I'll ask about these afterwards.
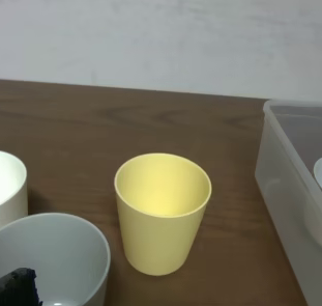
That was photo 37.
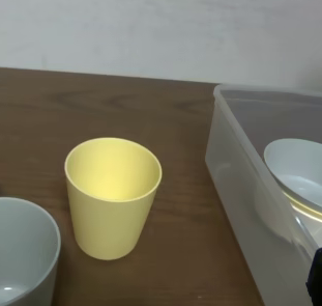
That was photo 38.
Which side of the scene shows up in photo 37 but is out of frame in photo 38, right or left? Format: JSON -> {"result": "left"}
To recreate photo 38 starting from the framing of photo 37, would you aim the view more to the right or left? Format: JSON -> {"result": "right"}
